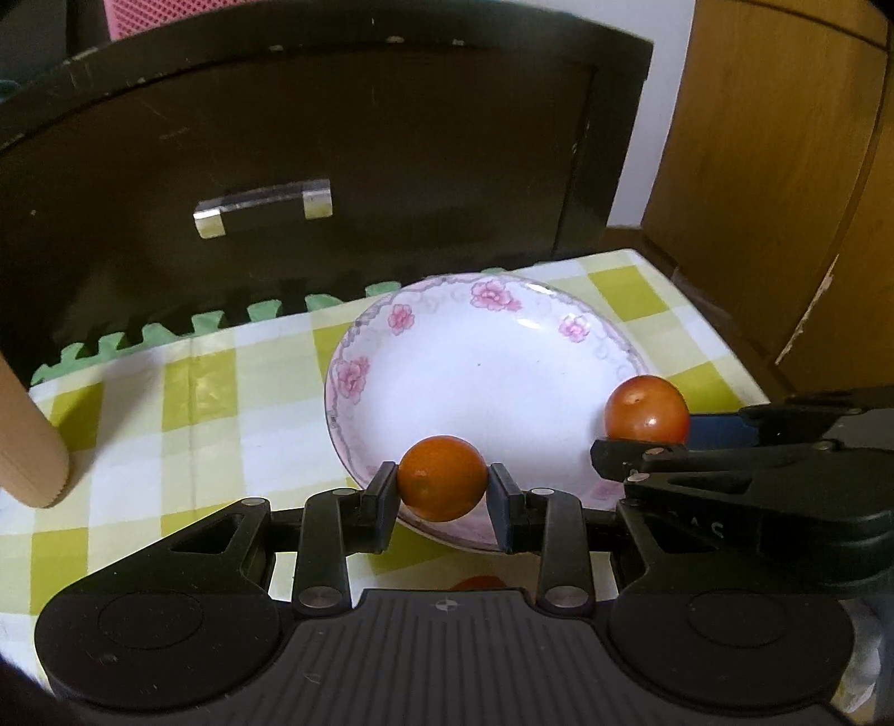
- Seen from the camera, does the orange at (442, 474) have to move closer or farther to get over to the white flowered plate at (504, 364)?
- farther
- Is the measured width of the orange at (442, 474) below 5 cm?
- yes
- with the white flowered plate at (504, 364) as reference, is the orange at (442, 474) up or down in the image
- down
